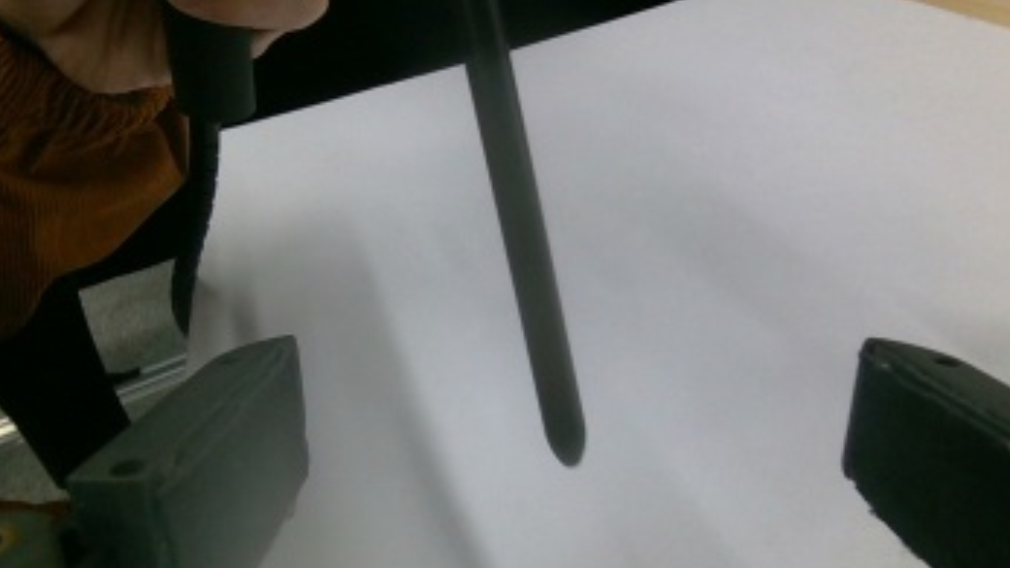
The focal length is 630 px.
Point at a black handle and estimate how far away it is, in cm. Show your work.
Pixel: (208, 48)
Edges: (206, 23), (217, 121)
Apparent size = √((217 - 206)² + (121 - 23)²) = 99 px
Actual size ≈ 2.9 cm
Distance = focal length × actual size / apparent size = 630 × 2.9 / 99 = 18.5 cm
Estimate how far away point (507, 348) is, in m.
0.257
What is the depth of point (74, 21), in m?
0.181
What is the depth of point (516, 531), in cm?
19.6
